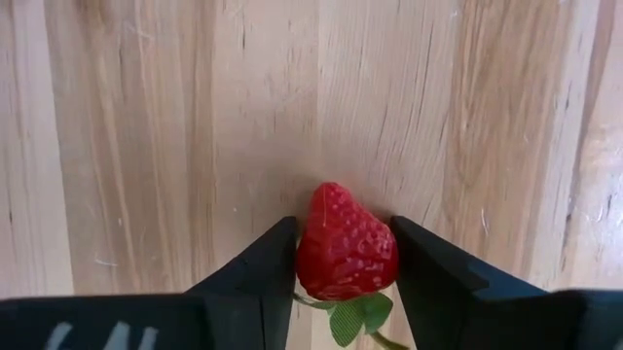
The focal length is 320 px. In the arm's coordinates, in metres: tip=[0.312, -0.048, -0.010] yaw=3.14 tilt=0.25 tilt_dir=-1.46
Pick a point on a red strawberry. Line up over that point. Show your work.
Red strawberry: pixel (347, 254)
Where the gripper would land: (347, 230)
Gap right in the image ≈ -0.002 m
Gap up in the image ≈ 0.001 m
Image right, in the arm's axes = (cos(yaw), sin(yaw)) = (cos(3.14), sin(3.14)) = (-1.000, 0.002)
Image up, in the arm's axes = (-sin(yaw), cos(yaw)) = (-0.002, -1.000)
Move = gap right × image right + gap up × image up = -0.002 × (-1.000, 0.002) + 0.001 × (-0.002, -1.000) = (0.002, -0.001) m
New position = tip + move = (0.312, -0.048) + (0.002, -0.001) = (0.314, -0.049) m
Distance to move = √(0.002² + (-0.001)²) = 0.002 m
Lined up to begin with (within 0.02 m)? 0.002 < 0.02, so yes
